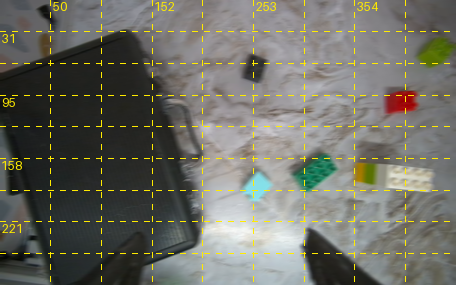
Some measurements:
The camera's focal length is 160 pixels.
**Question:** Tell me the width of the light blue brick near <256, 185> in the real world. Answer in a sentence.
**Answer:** A gripper closing on the light blue brick near <256, 185> needs an opening of about 35 millimeters.

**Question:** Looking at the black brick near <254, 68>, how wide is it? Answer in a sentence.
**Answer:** For the black brick near <254, 68>, the width is 32 millimeters.

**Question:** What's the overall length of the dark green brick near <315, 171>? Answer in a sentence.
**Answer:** Physically, the dark green brick near <315, 171> is about 68 millimeters in length.

